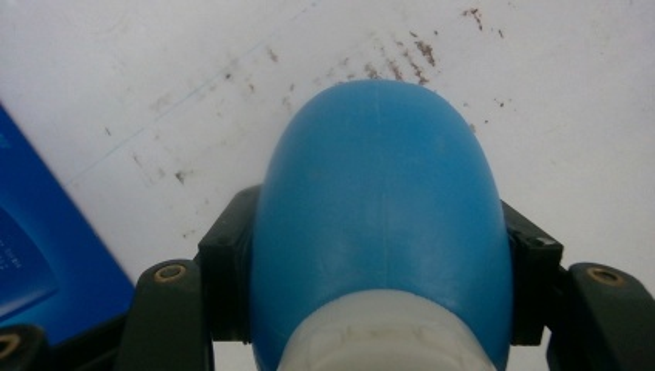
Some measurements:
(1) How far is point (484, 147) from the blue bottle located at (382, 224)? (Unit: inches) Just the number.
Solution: 6.8
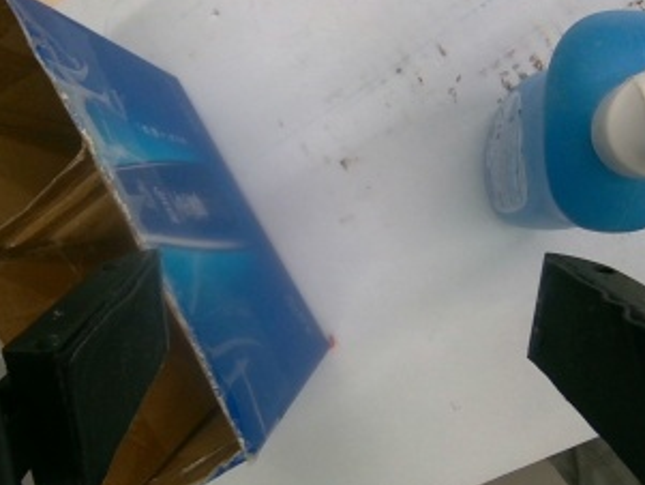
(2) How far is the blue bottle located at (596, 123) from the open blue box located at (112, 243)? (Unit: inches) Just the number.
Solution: 12.0
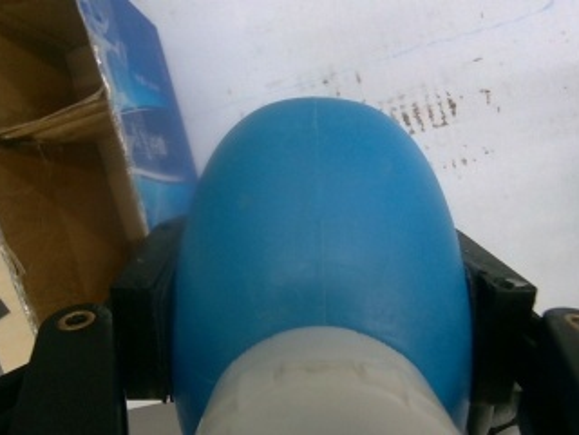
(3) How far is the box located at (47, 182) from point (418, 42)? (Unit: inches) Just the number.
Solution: 13.9
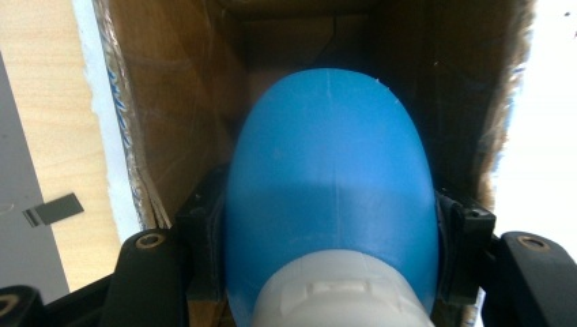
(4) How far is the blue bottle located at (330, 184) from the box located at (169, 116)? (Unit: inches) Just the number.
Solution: 2.4
